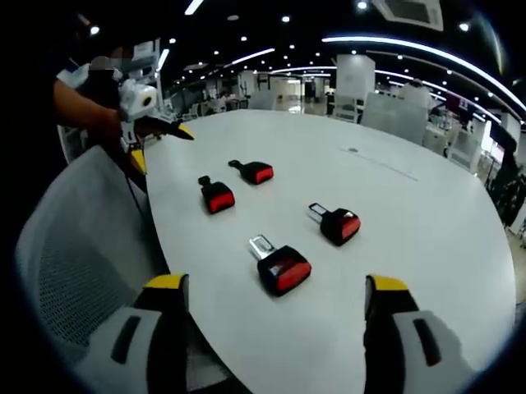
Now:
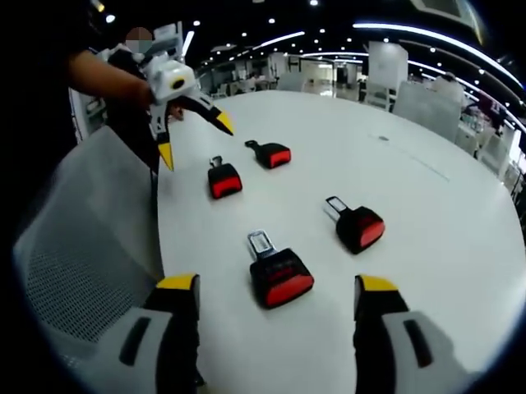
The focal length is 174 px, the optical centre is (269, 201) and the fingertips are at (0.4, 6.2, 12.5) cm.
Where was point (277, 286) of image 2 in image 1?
[283, 276]
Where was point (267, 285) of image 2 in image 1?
[275, 274]
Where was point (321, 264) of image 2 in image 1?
[312, 256]
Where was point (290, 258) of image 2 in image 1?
[290, 252]
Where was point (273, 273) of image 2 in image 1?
[277, 266]
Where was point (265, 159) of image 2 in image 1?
[250, 177]
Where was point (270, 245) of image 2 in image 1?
[271, 245]
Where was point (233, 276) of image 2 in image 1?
[241, 274]
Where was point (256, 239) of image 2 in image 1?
[257, 241]
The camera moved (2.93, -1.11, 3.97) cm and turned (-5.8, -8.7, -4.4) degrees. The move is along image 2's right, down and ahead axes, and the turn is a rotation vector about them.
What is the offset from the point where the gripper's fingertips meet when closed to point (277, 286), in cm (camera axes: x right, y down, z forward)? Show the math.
In image 1: (283, 276)
Lens distortion: small
With the camera's turn undone = (283, 276) rotated by (5.8, 8.7, 4.4) degrees = (304, 259)
Disparity in x = 304 - 277 = 27 px
Pixels from centre = 304 - 269 = 35 px
Depth = (focal length * move right - pixels from centre * move ahead) / disparity = (174 * 2.93 - 35 * 3.97) / 27 = (509.82 - 138.95) / 27 = 370.87 / 27 = 13.7 cm
Right of the camera: about 0.8 cm
Down from the camera: about 7.3 cm
From the fingertips = (right, down, depth) - fingertips = (0.8, 7.3, 13.7) - (0.4, 6.2, 12.5) = (0.4, 1.1, 1.2) cm
Would the fingertips close on that exact spot? maybe
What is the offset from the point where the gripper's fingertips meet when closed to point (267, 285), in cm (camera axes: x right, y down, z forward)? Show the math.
In image 1: (275, 274)
Lens distortion: small
With the camera's turn undone = (275, 274) rotated by (5.8, 8.7, 4.4) degrees = (296, 256)
Disparity in x = 296 - 267 = 29 px
Pixels from centre = 296 - 269 = 27 px
Depth = (focal length * move right - pixels from centre * move ahead) / disparity = (174 * 2.93 - 27 * 3.97) / 29 = (509.82 - 107.19) / 29 = 402.63 / 29 = 13.9 cm
Right of the camera: about -0.1 cm
Down from the camera: about 7.3 cm
From the fingertips = (right, down, depth) - fingertips = (-0.1, 7.3, 13.9) - (0.4, 6.2, 12.5) = (-0.5, 1.1, 1.4) cm
Would the fingertips close on that exact spot? maybe
